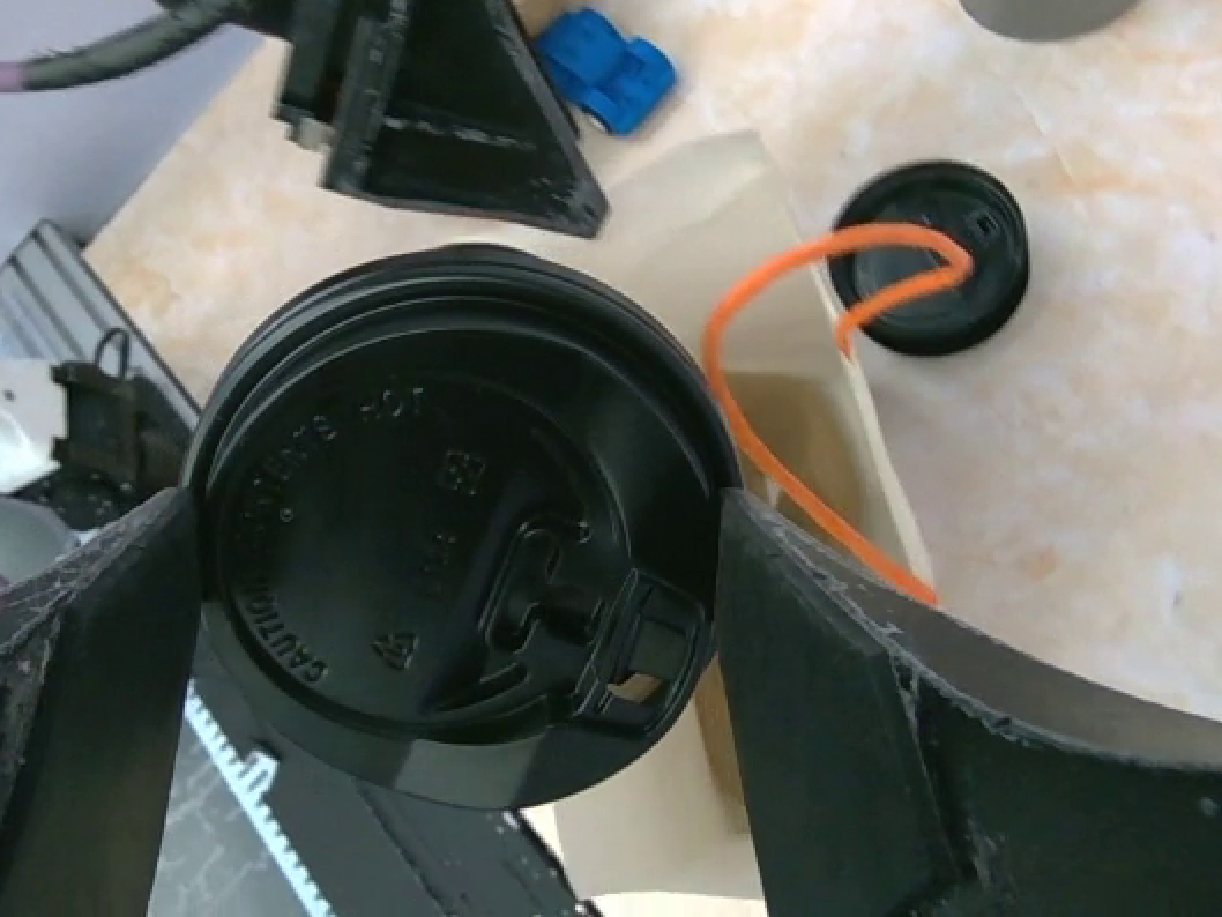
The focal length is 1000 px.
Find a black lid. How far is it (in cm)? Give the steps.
Position in the image: (458, 472)
Opposite edges: (412, 792), (499, 249)
Apparent size = √((499 − 412)² + (792 − 249)²) = 550 px
Actual size ≈ 8.3 cm
Distance = focal length × actual size / apparent size = 1000 × 8.3 / 550 = 15.1 cm
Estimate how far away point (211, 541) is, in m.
0.143
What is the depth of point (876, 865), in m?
0.086
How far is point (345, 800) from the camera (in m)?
0.578
